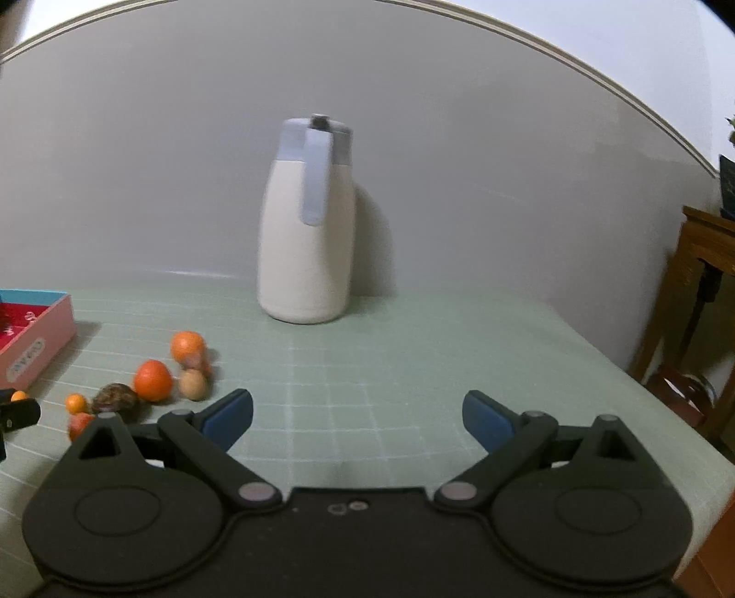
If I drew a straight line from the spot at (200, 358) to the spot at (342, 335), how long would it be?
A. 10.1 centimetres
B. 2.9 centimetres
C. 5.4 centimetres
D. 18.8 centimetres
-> D
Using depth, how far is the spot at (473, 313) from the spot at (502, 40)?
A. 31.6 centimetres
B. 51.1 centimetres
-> B
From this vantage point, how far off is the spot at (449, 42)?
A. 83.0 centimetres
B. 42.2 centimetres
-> B
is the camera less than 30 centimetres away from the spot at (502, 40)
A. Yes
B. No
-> B
